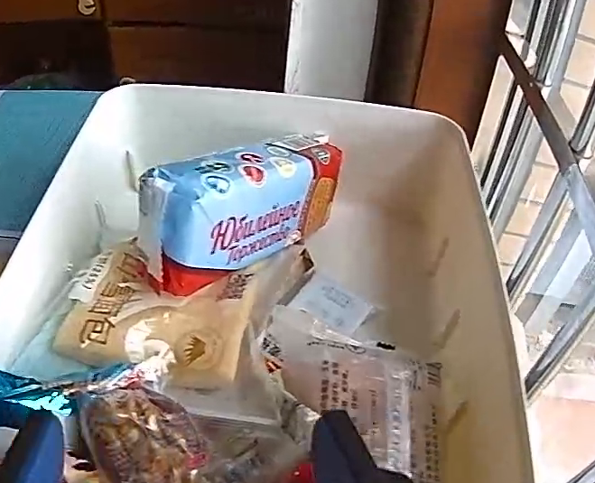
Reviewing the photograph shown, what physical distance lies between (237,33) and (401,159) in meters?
0.630

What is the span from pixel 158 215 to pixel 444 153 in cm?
21.0

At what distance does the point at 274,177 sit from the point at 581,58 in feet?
1.635

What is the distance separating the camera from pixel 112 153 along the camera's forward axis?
1.197 feet

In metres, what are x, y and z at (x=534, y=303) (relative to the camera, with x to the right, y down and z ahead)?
(0.461, 0.110, 0.989)

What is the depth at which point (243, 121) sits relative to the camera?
37.5 cm

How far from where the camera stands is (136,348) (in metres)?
0.248

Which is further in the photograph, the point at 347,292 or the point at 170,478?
the point at 347,292

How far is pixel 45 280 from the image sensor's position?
27.3cm

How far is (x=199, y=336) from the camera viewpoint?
0.252 meters

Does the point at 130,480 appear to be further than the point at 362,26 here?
No

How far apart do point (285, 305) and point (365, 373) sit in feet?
0.267

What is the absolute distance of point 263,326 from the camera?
10.65 inches

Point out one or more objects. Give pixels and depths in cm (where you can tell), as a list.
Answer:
- white bin (493,288): 27.0 cm
- beige bread pack (168,324): 25.7 cm
- clear nut pack (150,450)
- blue biscuit pack (240,207): 28.2 cm
- teal foil wrapper (5,387): 20.6 cm

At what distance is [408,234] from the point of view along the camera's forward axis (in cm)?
40.5

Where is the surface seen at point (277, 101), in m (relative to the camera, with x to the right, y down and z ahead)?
(-0.011, -0.094, 0.363)

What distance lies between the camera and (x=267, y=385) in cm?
24.3
